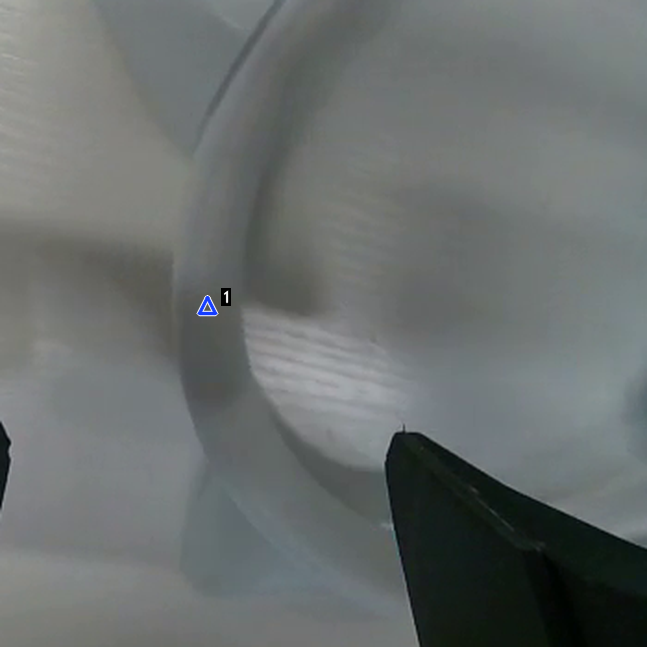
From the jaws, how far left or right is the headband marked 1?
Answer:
right: 0.1 inches
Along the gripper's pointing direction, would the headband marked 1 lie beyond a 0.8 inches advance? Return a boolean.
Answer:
true
